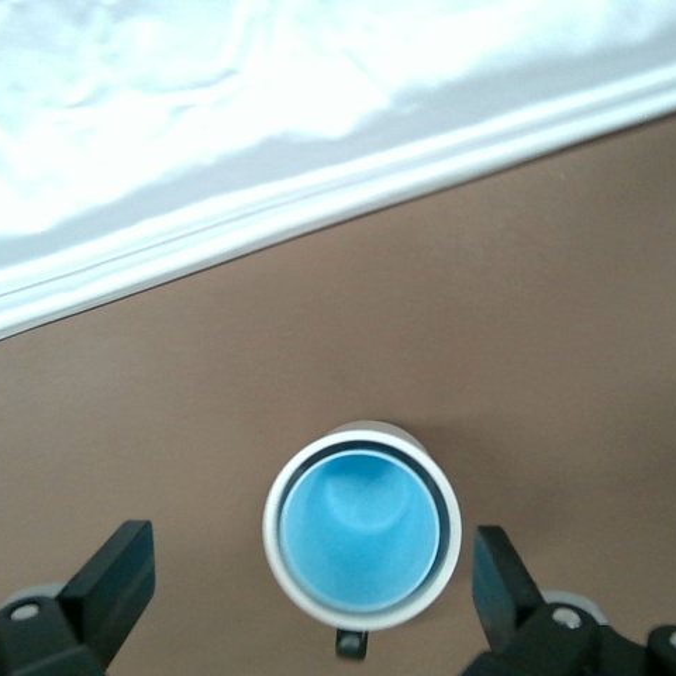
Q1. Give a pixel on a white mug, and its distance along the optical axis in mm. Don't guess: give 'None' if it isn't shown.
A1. [285, 562], 264 mm

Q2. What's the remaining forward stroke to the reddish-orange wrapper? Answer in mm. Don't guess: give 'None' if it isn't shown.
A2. None

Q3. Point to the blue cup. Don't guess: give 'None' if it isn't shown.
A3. [359, 538]

